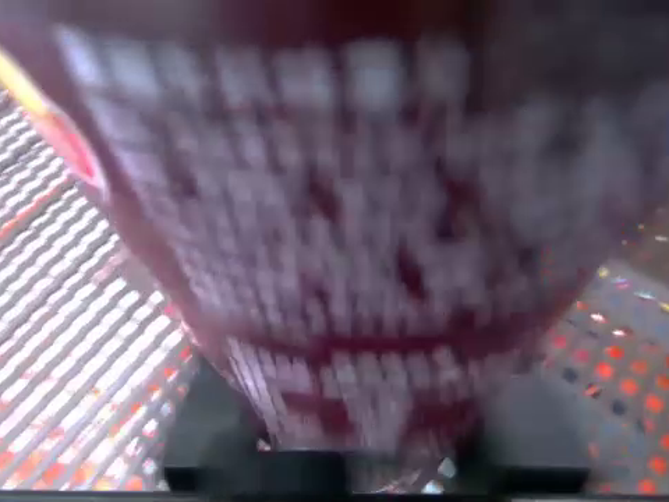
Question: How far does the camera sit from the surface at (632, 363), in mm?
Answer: Roughly 206 mm

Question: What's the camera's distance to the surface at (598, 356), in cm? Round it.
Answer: Roughly 21 cm

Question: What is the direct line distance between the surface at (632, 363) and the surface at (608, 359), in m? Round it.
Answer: Roughly 0.01 m

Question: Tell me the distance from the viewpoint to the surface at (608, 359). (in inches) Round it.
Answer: Roughly 8 in

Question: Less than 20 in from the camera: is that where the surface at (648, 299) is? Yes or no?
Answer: Yes

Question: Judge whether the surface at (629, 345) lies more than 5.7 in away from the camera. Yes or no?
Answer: Yes

